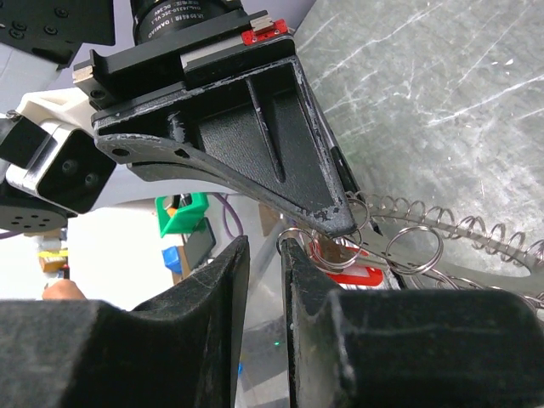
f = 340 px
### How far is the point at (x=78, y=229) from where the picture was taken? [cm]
It's about 265.1 centimeters away.

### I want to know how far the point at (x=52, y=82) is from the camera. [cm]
Close to 21.1 centimeters.

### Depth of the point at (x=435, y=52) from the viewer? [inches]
The depth is 14.7 inches.

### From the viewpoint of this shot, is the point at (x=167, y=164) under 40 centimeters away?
Yes.

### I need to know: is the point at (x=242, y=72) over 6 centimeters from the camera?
Yes.

